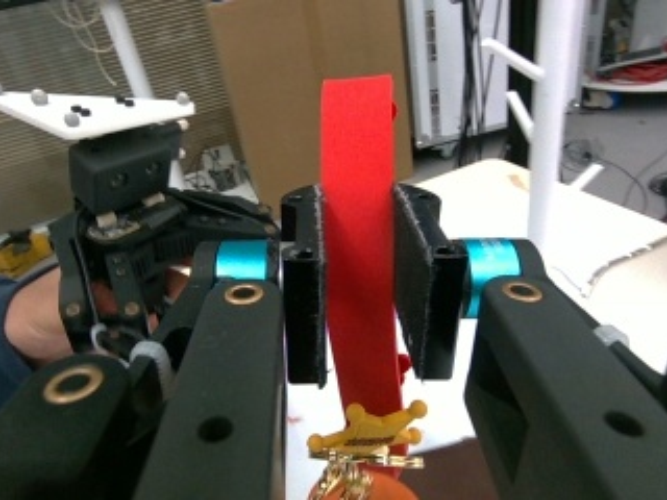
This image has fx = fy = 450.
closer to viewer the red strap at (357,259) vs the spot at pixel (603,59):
red strap at (357,259)
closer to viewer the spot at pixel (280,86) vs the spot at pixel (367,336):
spot at pixel (367,336)
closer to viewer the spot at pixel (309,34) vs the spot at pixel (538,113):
spot at pixel (538,113)
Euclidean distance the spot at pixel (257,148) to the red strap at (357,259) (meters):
1.8
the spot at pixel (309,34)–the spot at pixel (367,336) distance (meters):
1.8
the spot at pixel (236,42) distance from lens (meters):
1.6
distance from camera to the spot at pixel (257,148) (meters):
1.9
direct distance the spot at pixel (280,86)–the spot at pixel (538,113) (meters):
1.6
